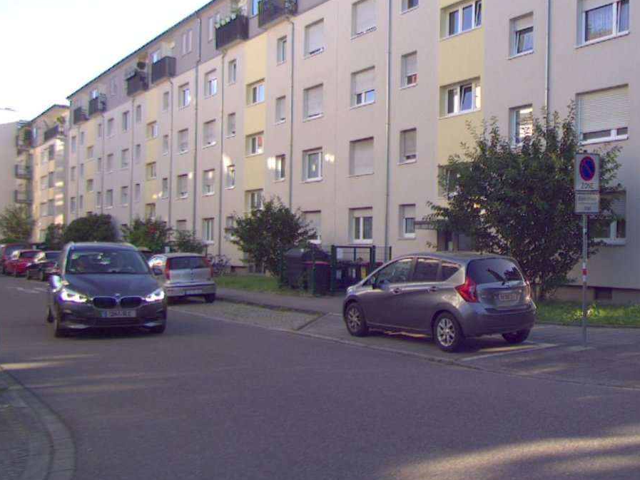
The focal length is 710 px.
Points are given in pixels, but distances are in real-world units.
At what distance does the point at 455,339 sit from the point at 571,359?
1.78 meters

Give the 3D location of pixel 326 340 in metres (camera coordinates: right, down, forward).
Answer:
(0.14, 1.72, 12.68)

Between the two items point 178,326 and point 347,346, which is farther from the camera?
point 178,326

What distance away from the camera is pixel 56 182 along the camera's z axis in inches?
2984

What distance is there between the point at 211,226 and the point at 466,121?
22.3m

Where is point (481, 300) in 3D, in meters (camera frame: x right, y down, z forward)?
(2.46, 0.89, 10.56)

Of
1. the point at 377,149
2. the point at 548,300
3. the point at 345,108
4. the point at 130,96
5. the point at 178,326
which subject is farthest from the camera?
the point at 130,96

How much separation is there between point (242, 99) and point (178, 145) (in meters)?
9.72

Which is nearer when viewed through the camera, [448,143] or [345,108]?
[448,143]

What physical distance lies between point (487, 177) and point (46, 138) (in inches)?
2819

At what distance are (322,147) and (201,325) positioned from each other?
1771cm

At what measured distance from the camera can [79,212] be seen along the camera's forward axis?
66760 mm

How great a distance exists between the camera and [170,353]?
34.3 ft

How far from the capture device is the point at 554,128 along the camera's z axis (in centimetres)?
2012

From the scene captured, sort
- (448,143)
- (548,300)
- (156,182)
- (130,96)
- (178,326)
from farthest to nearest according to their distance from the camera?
(130,96), (156,182), (448,143), (548,300), (178,326)

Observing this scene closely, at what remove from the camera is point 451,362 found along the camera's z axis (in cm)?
997

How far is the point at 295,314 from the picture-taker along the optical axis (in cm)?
1739

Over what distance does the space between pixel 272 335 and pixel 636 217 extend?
34.3ft

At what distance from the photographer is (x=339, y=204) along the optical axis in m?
30.1

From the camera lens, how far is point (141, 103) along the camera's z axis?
5262 centimetres

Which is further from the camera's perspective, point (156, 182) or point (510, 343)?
point (156, 182)

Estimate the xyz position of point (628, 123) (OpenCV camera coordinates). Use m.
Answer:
(8.31, -3.06, 18.25)

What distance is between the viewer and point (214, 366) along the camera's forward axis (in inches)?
365
